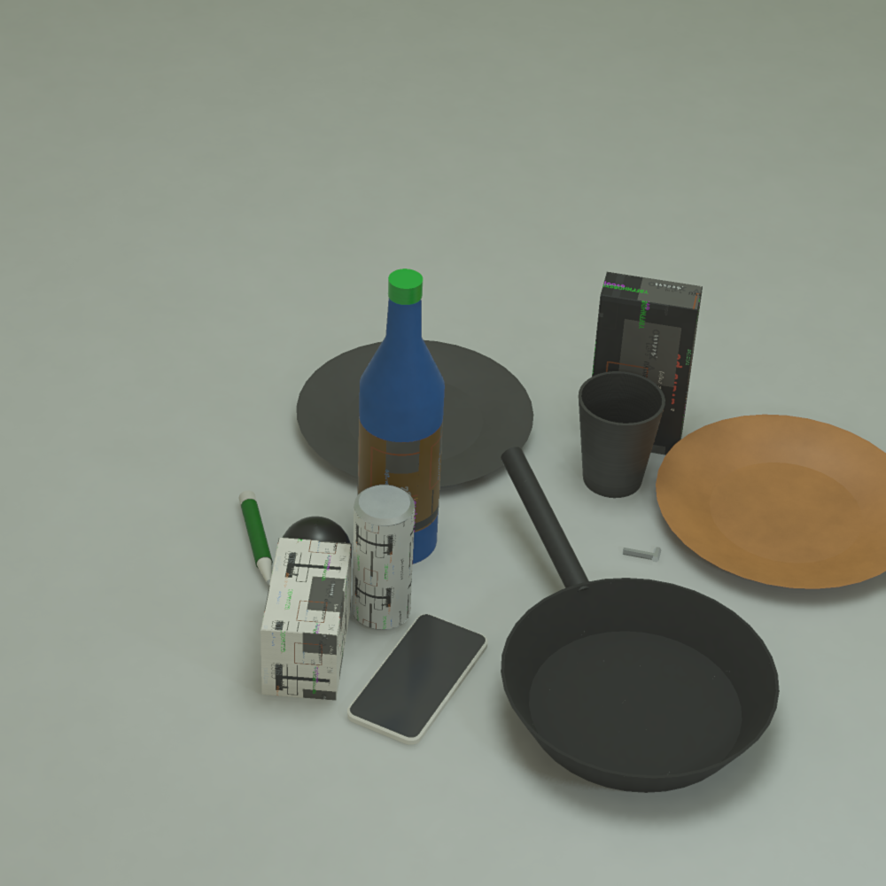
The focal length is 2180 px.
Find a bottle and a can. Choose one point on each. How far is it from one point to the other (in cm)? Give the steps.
Bottle: pixel (404, 412), depth: about 191.8 cm
Can: pixel (383, 556), depth: about 190.6 cm
Offset across the image: about 12.8 cm
Depth offset = 191.8 - 190.6 = 1.2 cm
Total distance = sqrt(offset across the image^2 + depth offset^2) = sqrt(12.8^2 + 1.2^2) = 12.9 cm
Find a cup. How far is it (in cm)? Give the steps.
Position in the image: (617, 431)
Opposite edges: (621, 371), (621, 497)
Apparent span = 497 - 371 = 126 px
True span: about 12.2 cm
Depth = focal length * true span / apparent span = 2180 * 12.2 / 126 = 211.1 cm
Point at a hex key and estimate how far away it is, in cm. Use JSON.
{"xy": [643, 554], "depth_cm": 205.2}
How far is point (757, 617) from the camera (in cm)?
200.0
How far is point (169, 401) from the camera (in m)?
2.211
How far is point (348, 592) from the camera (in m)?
1.948
